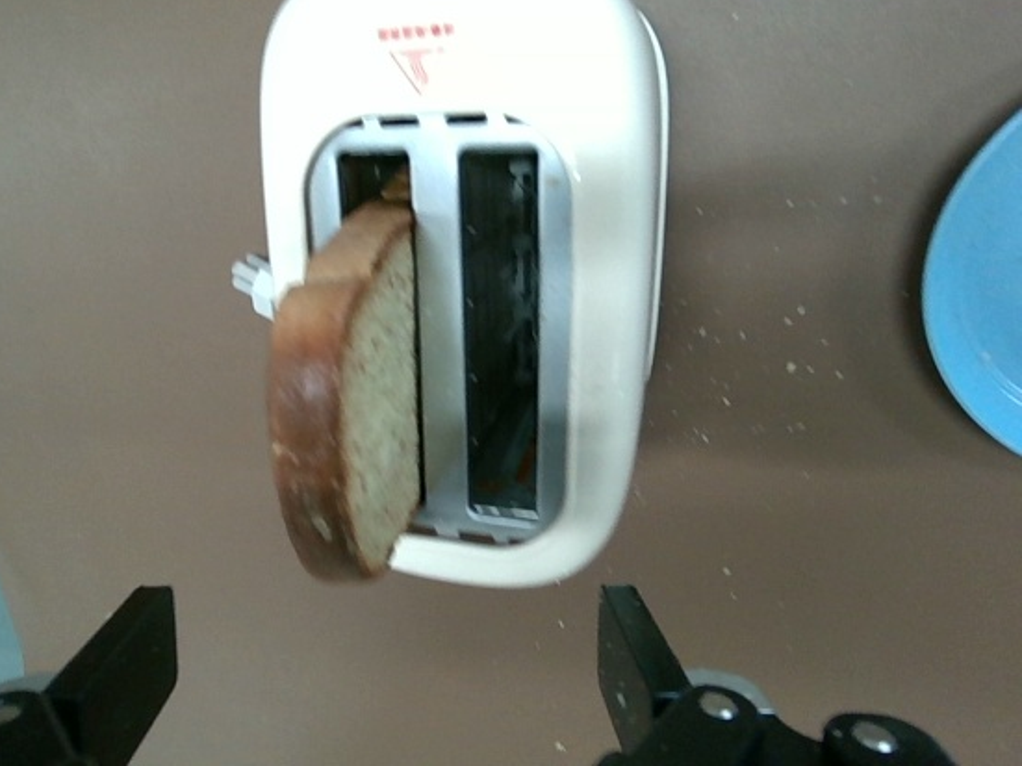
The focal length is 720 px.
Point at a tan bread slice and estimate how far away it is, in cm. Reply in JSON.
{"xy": [344, 408], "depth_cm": 18.4}
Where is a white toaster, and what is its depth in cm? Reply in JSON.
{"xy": [488, 65], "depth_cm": 20.9}
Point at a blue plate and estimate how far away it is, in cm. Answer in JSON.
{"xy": [974, 255], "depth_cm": 31.4}
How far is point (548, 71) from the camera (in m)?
0.20
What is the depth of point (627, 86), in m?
0.20
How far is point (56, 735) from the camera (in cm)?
9.9
